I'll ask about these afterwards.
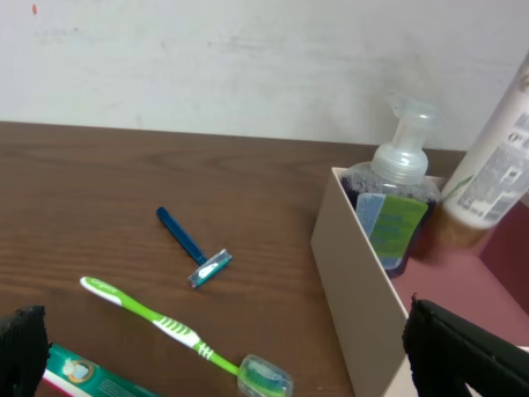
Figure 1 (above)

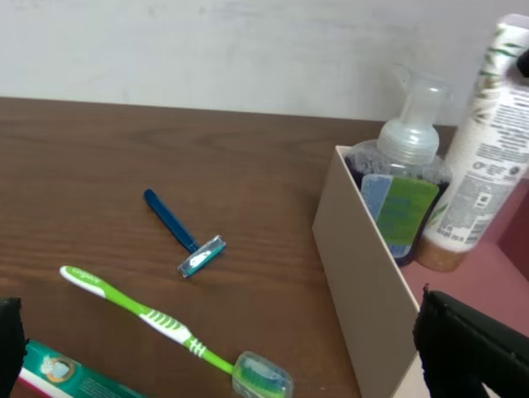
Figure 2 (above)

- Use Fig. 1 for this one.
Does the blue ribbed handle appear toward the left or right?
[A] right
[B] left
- [B] left
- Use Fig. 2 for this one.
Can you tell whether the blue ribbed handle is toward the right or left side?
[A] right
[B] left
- [B] left
